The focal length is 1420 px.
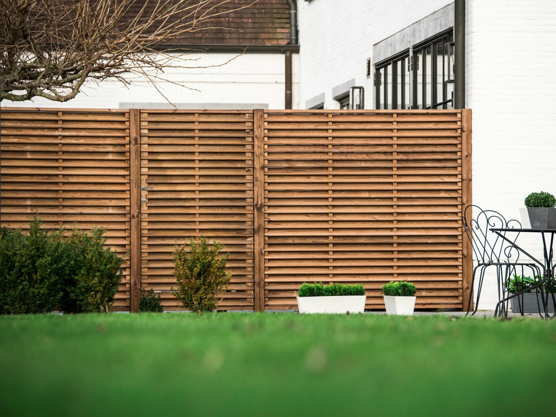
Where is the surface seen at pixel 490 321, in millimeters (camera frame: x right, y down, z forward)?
(1548, 828, 10367)

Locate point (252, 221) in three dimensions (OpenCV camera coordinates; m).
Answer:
(-0.30, 0.15, 16.20)

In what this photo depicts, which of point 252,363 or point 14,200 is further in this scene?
point 14,200

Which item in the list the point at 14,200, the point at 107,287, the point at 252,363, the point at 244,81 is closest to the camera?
the point at 252,363

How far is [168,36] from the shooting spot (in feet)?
53.1

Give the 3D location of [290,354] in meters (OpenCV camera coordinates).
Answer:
(0.06, 0.70, 6.87)

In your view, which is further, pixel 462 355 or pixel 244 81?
pixel 244 81

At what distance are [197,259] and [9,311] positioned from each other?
2.38 meters

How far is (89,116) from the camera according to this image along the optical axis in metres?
16.0

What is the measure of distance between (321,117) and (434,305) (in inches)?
98.9

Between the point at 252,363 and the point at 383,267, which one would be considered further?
the point at 383,267

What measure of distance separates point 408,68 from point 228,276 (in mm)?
8437

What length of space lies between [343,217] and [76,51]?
3.56 metres

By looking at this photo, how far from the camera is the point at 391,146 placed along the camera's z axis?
16391 millimetres

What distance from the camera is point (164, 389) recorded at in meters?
5.42

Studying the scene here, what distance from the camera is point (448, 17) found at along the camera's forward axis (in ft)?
59.9

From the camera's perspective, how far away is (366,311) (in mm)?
16156

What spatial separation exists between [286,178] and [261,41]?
49.9 feet

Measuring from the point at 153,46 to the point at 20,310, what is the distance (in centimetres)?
697

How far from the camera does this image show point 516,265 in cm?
1636

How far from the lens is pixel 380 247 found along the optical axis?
16312mm

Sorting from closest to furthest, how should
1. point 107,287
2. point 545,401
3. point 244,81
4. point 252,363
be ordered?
point 545,401 → point 252,363 → point 107,287 → point 244,81

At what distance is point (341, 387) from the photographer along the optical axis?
5434 mm
